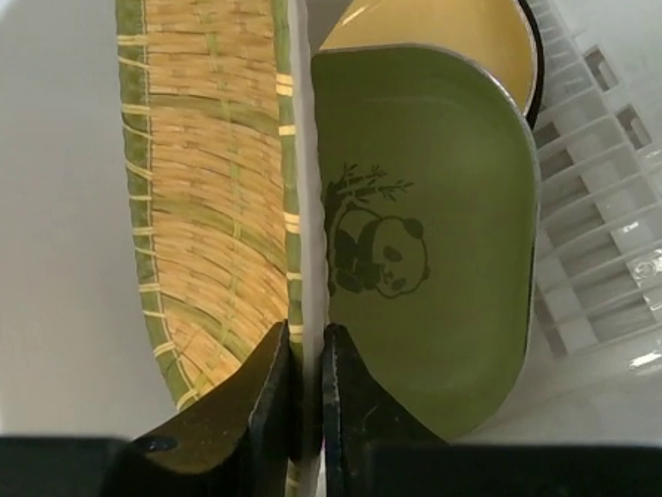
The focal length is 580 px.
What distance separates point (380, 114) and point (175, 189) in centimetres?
8.6

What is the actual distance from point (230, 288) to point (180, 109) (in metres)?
0.071

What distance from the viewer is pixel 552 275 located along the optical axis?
26.0 cm

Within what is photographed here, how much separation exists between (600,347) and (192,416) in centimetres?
21.3

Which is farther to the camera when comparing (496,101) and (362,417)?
(496,101)

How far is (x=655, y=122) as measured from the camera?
0.244m

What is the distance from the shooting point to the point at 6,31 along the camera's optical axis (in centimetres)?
28.5

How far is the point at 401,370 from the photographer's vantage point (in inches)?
9.46

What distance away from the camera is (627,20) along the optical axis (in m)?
0.256

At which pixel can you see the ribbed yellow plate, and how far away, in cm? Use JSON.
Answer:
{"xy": [210, 158], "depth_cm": 21.9}

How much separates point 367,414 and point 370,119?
0.170m

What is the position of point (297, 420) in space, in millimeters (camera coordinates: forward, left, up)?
(124, 7, -37)

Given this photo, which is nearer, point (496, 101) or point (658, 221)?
point (496, 101)

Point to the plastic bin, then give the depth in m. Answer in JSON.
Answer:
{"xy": [24, 232], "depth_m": 0.291}

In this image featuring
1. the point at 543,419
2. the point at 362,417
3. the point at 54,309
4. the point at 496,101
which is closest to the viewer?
the point at 362,417

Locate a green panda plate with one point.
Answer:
(432,232)

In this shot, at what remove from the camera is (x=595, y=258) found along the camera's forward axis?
0.251 metres

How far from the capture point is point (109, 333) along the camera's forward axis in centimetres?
30.2

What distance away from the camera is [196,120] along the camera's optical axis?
0.219 m

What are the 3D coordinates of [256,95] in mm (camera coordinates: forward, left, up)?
(202, 26, 52)
